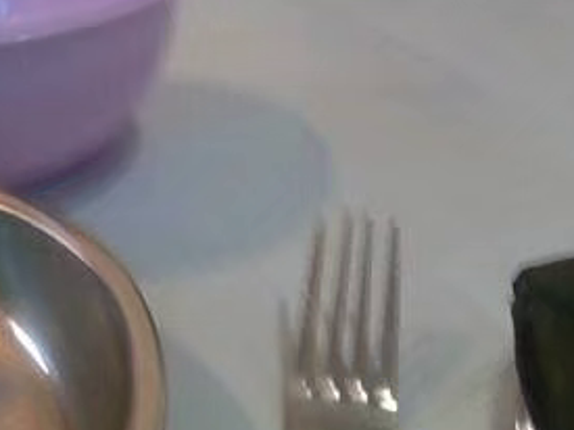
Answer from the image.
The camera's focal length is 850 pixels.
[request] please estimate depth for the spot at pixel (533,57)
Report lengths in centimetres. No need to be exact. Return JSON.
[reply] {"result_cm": 40}
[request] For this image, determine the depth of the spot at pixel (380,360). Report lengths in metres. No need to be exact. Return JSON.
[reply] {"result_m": 0.20}
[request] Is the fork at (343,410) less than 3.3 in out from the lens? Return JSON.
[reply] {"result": false}
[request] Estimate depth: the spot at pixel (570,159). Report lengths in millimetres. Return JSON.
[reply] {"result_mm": 312}
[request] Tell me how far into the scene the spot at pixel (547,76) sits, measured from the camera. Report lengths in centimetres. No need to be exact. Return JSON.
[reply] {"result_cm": 38}
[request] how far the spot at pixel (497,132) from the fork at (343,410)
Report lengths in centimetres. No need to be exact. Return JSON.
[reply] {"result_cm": 18}
